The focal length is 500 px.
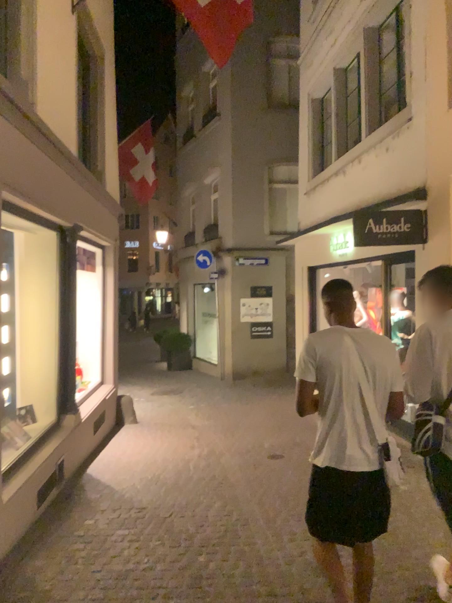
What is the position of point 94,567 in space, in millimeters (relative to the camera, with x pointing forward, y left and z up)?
(3186, 826, -1722)

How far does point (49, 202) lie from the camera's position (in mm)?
4277

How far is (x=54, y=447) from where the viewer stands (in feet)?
15.1

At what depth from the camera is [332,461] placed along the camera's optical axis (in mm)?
2328

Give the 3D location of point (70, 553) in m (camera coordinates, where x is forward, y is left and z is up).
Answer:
(3.37, 1.03, -1.73)

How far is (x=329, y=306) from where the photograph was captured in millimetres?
2506

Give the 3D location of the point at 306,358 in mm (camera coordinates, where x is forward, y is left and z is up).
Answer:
(2359, -379, -295)

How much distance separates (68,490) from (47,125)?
3.21 metres

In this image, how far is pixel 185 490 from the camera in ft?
15.1

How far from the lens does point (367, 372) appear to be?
7.59ft

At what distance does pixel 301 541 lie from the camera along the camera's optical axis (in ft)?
12.0

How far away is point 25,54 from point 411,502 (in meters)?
4.71

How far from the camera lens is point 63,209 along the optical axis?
15.4ft

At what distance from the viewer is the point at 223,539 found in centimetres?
363

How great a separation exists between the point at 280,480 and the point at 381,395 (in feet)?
9.50

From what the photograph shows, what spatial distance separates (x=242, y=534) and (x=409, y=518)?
1292mm
